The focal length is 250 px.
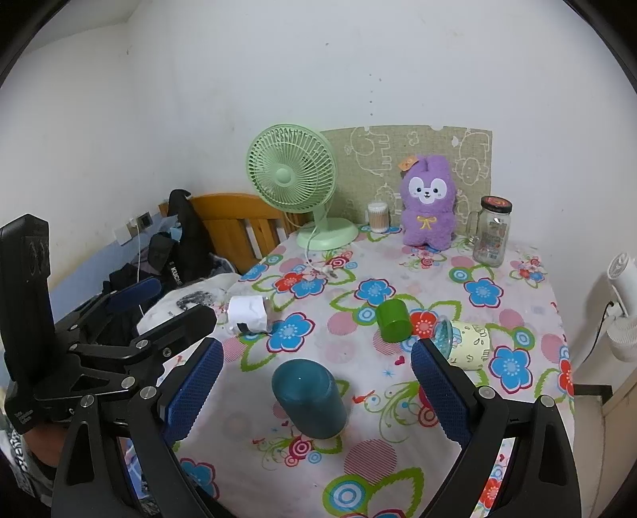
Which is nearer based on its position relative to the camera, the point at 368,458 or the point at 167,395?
the point at 167,395

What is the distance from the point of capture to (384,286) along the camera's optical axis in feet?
1.53

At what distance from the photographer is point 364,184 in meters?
0.65

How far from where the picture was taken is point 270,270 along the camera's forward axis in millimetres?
591

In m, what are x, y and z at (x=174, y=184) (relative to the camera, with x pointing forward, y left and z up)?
(1.069, 0.744, 0.458)

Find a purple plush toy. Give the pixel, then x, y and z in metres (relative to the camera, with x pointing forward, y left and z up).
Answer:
(428, 203), at (0.494, -0.250, 0.153)

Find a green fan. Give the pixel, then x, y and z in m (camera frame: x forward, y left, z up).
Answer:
(293, 175), at (0.488, 0.050, 0.203)

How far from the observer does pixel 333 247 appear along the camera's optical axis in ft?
2.05

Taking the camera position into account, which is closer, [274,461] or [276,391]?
[276,391]

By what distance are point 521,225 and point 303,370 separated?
0.63 metres

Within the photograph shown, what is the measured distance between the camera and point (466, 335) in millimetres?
253

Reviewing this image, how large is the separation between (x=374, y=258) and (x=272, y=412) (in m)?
0.39

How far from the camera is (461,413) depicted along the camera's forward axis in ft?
0.21

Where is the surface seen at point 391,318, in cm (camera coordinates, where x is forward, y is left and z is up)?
(33.2, -10.5, -6.5)

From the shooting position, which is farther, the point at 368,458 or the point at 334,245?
the point at 334,245

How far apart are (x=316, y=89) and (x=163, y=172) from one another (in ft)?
3.23

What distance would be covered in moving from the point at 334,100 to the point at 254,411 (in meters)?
0.70

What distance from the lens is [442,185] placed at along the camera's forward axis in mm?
479

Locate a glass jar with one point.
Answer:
(493, 233)

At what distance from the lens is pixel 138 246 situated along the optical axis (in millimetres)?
1101

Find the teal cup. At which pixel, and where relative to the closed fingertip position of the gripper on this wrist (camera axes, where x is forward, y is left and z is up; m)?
(309, 399), offset (0.062, 0.007, -0.072)
